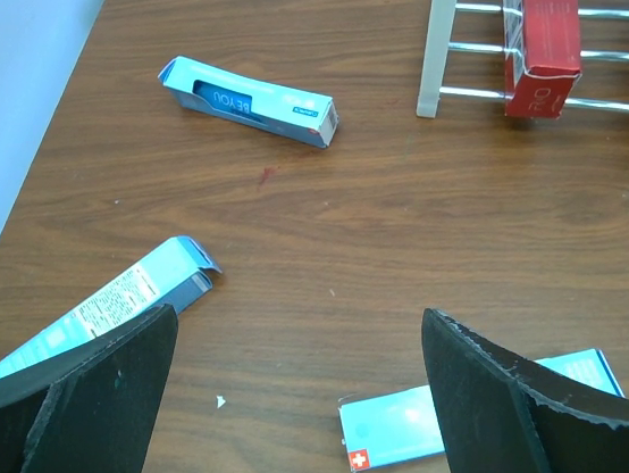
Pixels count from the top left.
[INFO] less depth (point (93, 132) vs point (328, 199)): point (328, 199)
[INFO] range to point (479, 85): 41.6 centimetres
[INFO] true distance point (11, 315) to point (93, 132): 19.0 centimetres
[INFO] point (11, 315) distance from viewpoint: 35.2 centimetres
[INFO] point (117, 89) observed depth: 46.9 centimetres
